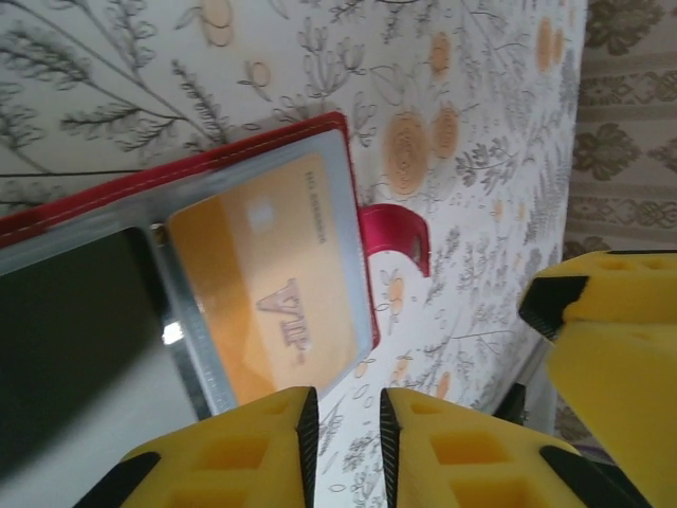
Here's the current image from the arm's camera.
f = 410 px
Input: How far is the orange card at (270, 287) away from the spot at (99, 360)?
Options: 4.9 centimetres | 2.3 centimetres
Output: 4.9 centimetres
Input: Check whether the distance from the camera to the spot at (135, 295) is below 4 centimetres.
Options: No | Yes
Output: No
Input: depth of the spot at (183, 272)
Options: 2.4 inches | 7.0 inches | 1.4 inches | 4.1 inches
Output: 4.1 inches
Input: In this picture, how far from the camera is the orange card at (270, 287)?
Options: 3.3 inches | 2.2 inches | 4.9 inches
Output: 4.9 inches
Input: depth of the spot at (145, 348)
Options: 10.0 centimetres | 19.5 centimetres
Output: 10.0 centimetres
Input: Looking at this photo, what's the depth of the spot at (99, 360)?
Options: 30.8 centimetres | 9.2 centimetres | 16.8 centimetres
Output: 9.2 centimetres
